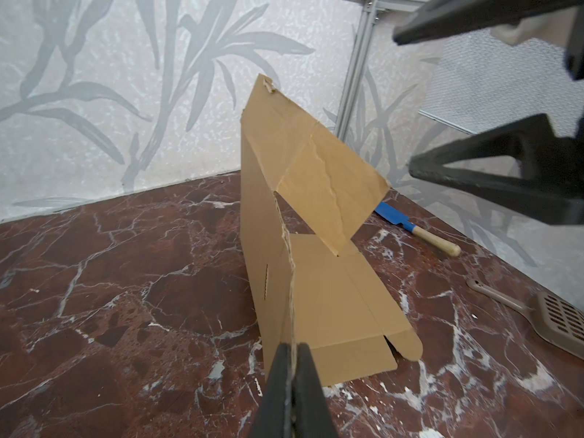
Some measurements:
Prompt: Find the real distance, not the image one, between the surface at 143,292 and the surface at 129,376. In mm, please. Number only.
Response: 101

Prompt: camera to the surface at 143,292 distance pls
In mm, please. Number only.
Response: 340

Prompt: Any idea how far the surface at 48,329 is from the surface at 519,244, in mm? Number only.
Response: 812

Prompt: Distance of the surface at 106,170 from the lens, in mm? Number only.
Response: 474

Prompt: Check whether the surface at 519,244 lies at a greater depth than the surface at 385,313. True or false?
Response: True.

